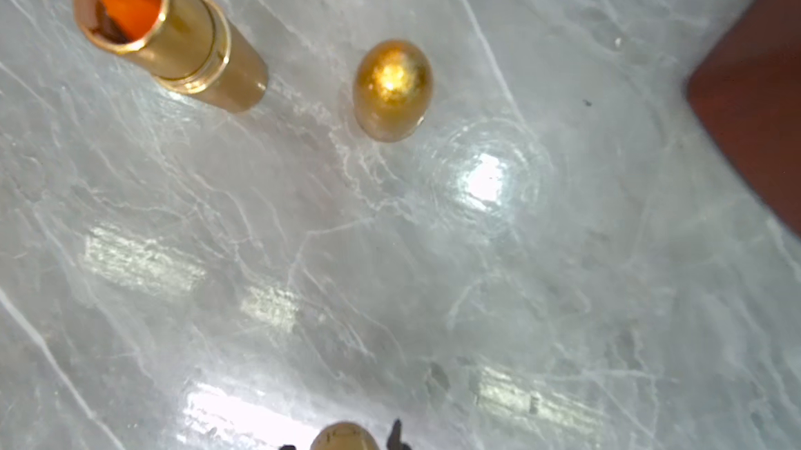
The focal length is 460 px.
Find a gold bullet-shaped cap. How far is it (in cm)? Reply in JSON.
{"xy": [393, 77], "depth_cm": 9.1}
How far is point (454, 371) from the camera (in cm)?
13.0
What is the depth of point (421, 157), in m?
0.128
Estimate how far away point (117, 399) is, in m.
0.139
